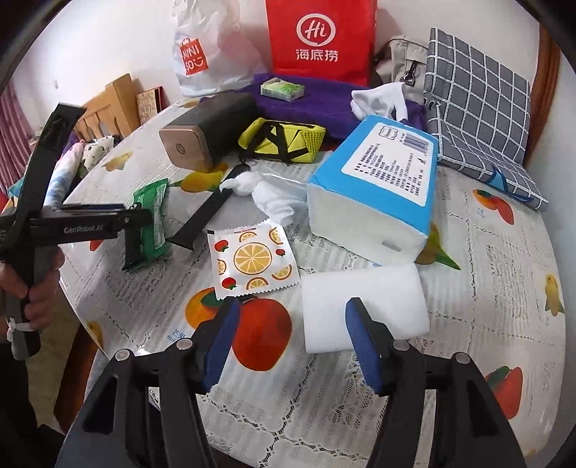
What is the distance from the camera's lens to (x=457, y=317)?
139 millimetres

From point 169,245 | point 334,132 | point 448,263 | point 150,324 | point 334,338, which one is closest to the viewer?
point 334,338

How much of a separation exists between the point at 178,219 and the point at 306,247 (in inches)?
5.33

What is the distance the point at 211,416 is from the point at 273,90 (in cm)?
48.4

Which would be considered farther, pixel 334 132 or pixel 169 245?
pixel 334 132

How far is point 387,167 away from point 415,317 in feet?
0.359

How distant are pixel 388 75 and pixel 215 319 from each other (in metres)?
0.535

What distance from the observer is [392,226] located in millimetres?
131

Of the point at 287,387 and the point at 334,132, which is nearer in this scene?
the point at 287,387

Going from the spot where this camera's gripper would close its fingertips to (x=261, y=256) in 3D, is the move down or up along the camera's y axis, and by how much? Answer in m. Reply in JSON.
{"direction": "up", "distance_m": 0.028}

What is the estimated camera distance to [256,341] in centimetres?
14.3

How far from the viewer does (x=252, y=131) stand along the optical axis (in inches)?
9.99

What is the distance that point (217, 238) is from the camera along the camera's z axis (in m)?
0.174

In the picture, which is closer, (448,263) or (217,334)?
(217,334)

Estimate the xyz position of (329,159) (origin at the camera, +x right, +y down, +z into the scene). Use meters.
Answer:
(0.028, -0.065, 0.159)

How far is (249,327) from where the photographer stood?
14.8 cm

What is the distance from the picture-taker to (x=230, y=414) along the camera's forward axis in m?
0.112

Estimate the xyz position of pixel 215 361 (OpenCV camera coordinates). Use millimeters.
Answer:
(-29, 44, 72)

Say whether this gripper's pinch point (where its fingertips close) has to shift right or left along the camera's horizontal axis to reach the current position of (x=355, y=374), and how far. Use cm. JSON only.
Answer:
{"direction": "right", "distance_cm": 4.1}

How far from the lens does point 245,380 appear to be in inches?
5.00

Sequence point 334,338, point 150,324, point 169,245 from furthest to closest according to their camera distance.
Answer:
point 169,245 → point 150,324 → point 334,338

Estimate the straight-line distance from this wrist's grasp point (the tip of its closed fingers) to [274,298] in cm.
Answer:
3.5

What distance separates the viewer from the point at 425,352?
12.8cm

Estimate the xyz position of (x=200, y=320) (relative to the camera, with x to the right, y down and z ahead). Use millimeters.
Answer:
(-70, 58, 151)

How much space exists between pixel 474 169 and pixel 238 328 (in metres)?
0.351

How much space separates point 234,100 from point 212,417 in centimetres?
33.8

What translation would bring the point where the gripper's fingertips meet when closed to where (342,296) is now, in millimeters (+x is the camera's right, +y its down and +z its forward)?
(30, -4, 5)
